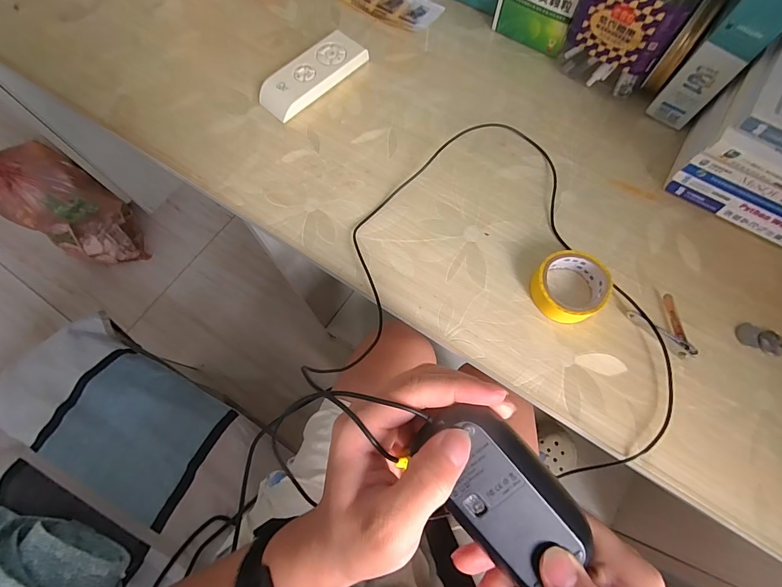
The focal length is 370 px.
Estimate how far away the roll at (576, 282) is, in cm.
32.8
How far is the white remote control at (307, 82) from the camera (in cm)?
41.6
